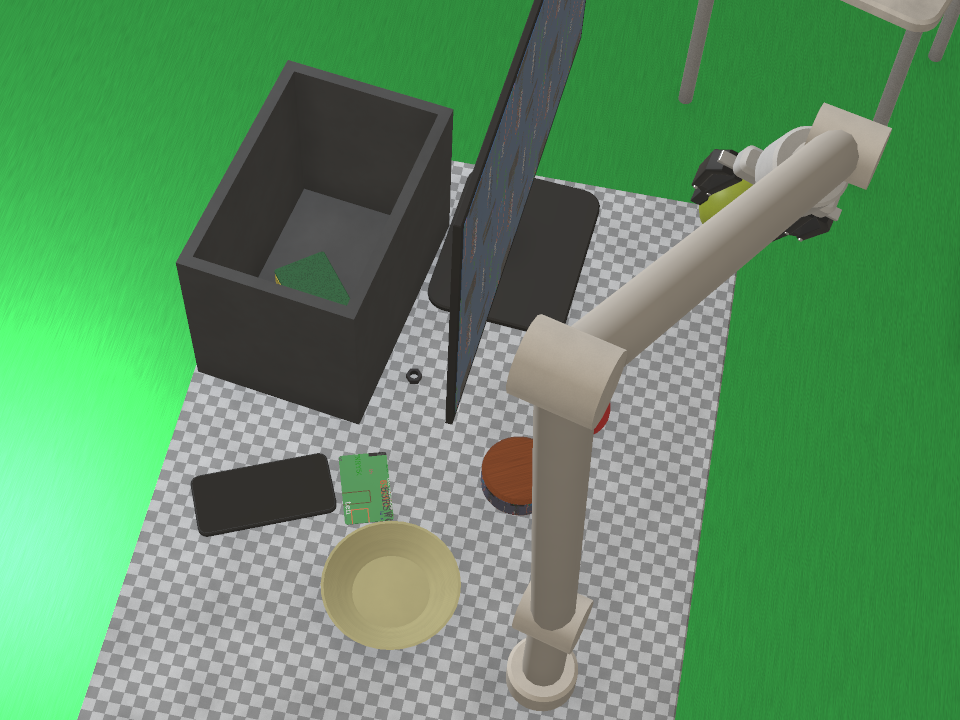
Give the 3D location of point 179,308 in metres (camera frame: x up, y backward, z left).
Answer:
(0.093, -3.029, 0.545)

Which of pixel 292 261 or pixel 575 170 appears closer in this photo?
pixel 292 261

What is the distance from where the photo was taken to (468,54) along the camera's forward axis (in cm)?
337.4

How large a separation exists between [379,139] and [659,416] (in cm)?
45.6

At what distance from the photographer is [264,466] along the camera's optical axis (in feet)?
6.101

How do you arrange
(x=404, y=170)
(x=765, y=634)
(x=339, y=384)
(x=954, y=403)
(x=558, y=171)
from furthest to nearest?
(x=558, y=171) > (x=954, y=403) > (x=765, y=634) > (x=404, y=170) > (x=339, y=384)

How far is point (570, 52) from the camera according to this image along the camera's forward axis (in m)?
2.039

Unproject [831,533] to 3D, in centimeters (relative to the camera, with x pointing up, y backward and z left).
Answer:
(-29.5, -284.0, -59.8)

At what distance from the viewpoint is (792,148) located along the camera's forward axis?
148.4 cm

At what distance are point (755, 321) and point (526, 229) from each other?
43.96 inches

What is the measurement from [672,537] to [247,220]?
59.5 centimetres

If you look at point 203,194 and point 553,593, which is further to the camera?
point 203,194

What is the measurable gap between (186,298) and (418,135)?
1.078 feet

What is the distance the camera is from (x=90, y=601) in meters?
2.725

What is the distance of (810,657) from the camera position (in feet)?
8.925

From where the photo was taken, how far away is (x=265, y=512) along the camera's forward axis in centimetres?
183.0

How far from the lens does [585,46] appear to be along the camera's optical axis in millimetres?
3397
